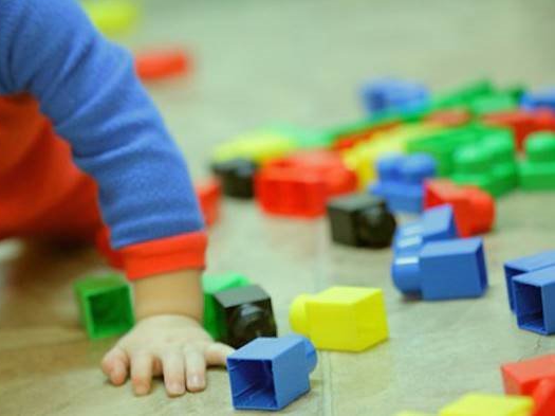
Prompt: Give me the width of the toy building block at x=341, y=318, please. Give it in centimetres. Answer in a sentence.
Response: Side to side, the width of the toy building block at x=341, y=318 is about 3cm.

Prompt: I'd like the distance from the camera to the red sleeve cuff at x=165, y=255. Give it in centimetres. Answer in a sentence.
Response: From where the picture was taken, the red sleeve cuff at x=165, y=255 is about 92cm away.

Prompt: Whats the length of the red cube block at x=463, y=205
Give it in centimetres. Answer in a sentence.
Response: Along its longest axis, the red cube block at x=463, y=205 measures 4cm.

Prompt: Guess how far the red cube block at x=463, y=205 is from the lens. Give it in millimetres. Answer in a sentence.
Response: The range from the camera to the red cube block at x=463, y=205 is 988mm.

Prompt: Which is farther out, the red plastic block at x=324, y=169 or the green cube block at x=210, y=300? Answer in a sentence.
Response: Looking at the red plastic block at x=324, y=169 and the green cube block at x=210, y=300, the one further back is the red plastic block.

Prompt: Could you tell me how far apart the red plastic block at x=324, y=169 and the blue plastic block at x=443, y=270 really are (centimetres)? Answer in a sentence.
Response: The distance from the red plastic block at x=324, y=169 to the blue plastic block at x=443, y=270 is 22cm.

